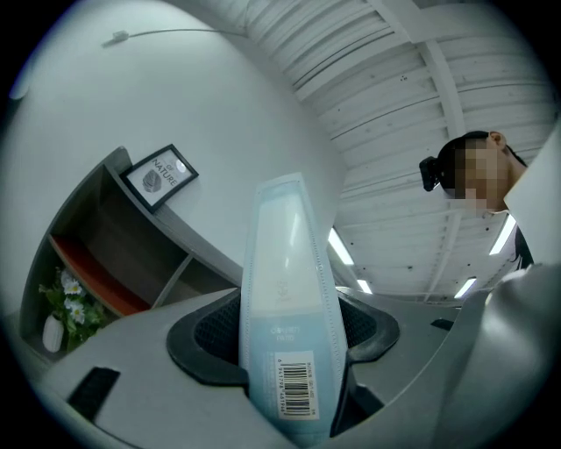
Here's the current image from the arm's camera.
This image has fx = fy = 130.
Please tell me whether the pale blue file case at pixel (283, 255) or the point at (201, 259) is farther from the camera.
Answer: point at (201, 259)
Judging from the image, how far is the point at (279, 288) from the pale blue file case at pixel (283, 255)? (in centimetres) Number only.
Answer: 2.6
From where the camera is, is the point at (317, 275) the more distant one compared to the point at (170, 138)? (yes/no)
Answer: No
